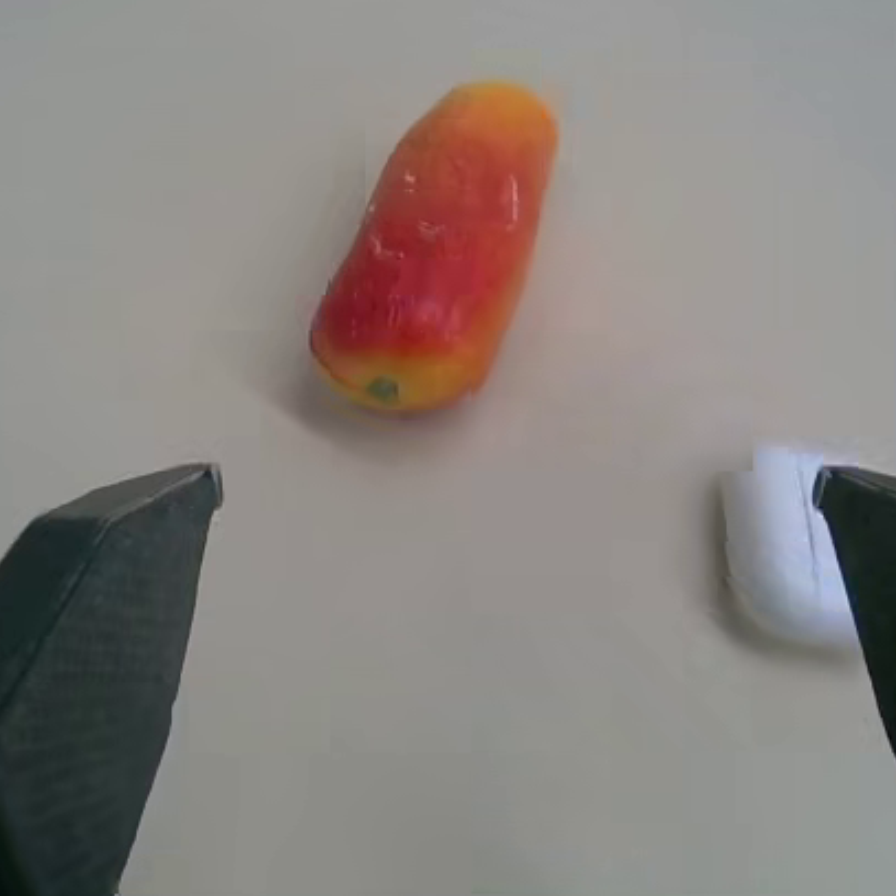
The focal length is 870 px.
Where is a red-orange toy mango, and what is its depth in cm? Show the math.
Pixel: (430, 247)
Edges: (366, 211), (524, 283)
Span in the image = sqrt((524 - 366)**2 + (283 - 211)**2) = 174 px
Real span ~ 4.8 cm
Distance from the camera = focal length * real span / span in the image = 870 * 4.8 / 174 = 24.0 cm
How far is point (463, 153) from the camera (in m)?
0.251
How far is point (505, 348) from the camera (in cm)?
26.2
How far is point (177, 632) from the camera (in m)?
0.087
